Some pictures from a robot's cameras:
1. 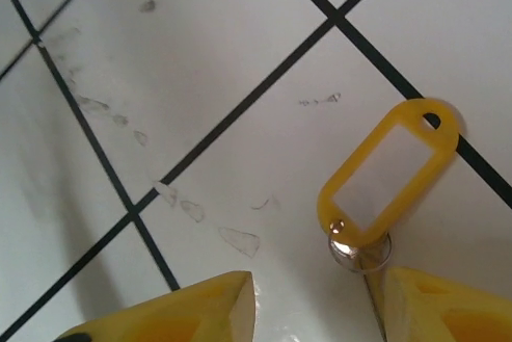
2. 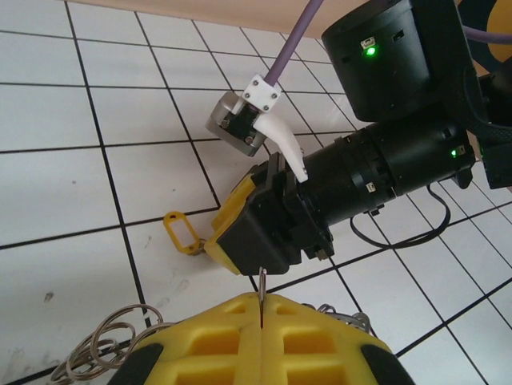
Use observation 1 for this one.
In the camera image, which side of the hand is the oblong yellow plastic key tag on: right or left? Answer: right
